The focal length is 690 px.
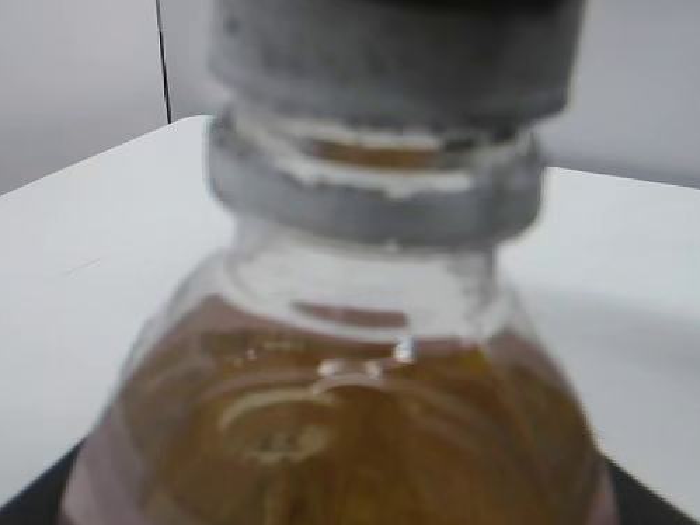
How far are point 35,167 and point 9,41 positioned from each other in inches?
4.77

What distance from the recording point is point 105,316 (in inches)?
15.49

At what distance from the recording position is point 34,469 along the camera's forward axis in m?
0.29

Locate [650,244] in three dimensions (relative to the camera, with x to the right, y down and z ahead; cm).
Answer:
(20.4, -1.2, 48.7)

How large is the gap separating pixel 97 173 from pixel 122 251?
156 millimetres

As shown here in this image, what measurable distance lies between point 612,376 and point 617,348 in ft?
0.09

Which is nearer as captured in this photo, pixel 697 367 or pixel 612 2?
pixel 697 367

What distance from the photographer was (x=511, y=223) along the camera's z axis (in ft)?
1.67

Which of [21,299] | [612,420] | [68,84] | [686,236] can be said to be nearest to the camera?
[612,420]

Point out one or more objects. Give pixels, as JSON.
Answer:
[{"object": "cap", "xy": [390, 49]}]

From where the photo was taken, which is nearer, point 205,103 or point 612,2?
point 612,2

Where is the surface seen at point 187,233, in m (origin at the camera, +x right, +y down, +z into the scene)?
(-0.117, -0.021, 0.490)

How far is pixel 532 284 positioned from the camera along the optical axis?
43.6 centimetres

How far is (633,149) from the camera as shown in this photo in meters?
0.60

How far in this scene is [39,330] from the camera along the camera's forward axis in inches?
14.91

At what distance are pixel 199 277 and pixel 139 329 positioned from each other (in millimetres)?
59

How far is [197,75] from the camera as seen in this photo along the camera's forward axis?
0.74m

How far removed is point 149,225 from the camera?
50.0 centimetres
